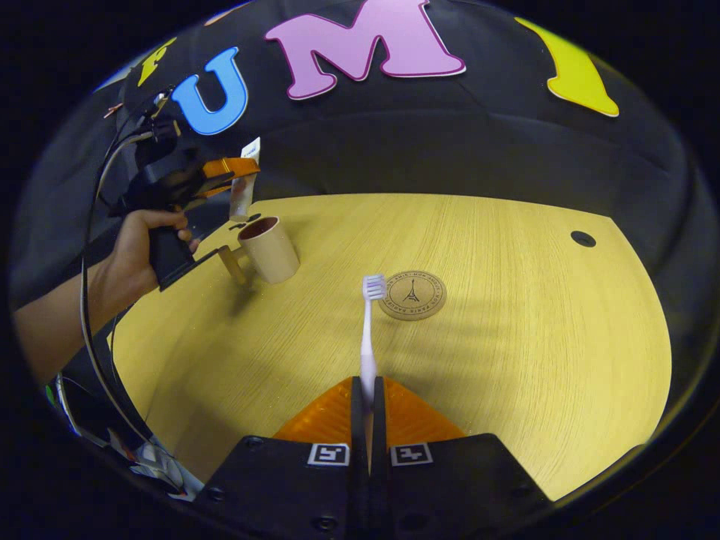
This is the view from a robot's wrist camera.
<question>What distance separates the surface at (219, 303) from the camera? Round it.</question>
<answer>15 inches.</answer>
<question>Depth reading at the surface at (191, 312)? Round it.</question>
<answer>15 inches.</answer>
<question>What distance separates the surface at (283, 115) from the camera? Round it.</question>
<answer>17 inches.</answer>
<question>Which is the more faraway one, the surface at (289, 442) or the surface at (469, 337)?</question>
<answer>The surface at (469, 337).</answer>
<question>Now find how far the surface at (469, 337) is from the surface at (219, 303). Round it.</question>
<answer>16 inches.</answer>
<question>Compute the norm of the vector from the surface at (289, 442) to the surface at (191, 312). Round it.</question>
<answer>17 inches.</answer>
